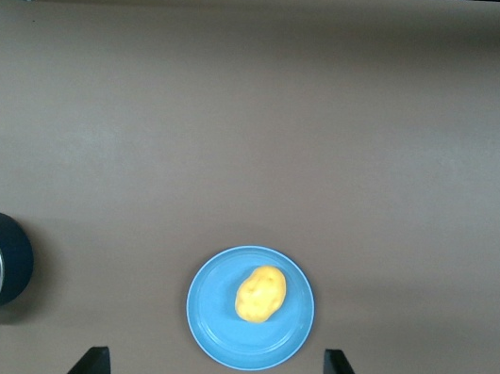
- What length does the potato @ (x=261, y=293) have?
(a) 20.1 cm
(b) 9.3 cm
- (b)
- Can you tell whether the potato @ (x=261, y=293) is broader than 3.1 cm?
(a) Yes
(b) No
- (a)
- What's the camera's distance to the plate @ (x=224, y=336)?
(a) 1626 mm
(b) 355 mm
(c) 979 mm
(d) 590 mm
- (d)
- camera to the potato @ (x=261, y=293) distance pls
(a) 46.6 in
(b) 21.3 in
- (b)
